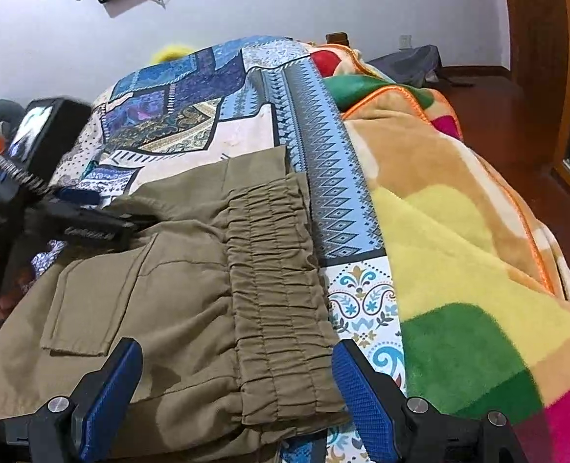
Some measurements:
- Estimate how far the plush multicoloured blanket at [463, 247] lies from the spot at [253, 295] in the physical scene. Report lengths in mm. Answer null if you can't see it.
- 163 mm.
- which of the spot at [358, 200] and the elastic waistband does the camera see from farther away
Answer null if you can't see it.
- The spot at [358, 200].
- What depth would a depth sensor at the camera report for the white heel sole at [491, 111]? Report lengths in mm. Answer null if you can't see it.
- null
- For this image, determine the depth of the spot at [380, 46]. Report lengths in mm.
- 1412 mm.
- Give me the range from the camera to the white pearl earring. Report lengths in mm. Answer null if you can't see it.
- null
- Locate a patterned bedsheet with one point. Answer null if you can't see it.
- [356, 300]
